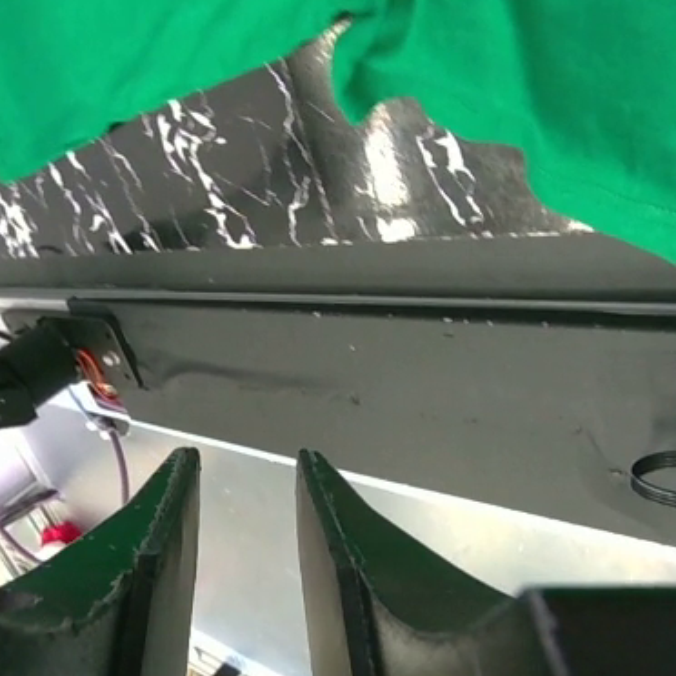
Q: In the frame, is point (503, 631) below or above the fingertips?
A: below
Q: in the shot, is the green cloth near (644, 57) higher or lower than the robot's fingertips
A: higher
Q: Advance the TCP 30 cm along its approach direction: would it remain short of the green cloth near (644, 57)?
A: no
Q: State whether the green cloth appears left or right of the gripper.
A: right
